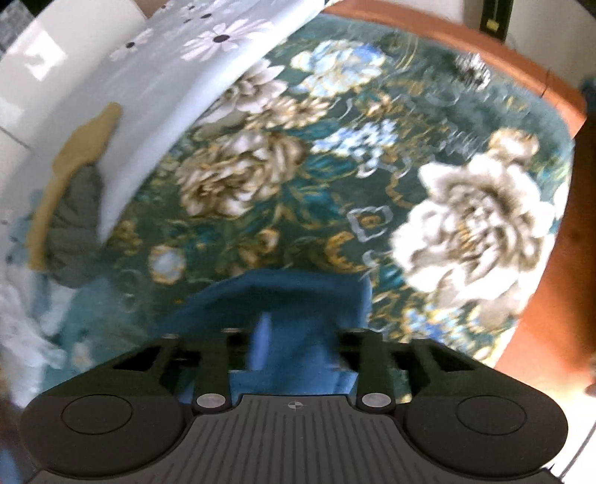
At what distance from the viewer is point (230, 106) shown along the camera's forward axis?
50.8 cm

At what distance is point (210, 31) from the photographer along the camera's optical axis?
0.563 metres

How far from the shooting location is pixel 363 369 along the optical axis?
0.239 ft

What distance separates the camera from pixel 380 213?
363 millimetres

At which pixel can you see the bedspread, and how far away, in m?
[410, 156], 0.373 m

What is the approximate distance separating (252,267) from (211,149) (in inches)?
10.03

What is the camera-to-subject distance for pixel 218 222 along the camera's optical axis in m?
0.430

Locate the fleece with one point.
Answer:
(298, 298)

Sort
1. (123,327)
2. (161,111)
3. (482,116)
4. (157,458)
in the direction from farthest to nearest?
(161,111)
(123,327)
(482,116)
(157,458)

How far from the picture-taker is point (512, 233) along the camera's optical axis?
30.3 cm

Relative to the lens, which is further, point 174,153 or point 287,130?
point 174,153

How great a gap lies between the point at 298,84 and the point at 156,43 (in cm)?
69.5

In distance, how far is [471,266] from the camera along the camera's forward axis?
1.023 ft

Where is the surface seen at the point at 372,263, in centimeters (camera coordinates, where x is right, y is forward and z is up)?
(10.0, 34.8, -0.9)

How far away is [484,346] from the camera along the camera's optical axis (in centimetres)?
28.4

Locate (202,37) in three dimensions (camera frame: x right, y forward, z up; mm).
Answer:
(-253, 561, 604)

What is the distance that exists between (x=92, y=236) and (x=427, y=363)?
568 millimetres

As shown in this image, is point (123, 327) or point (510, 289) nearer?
point (510, 289)

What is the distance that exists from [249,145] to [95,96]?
80.9 centimetres
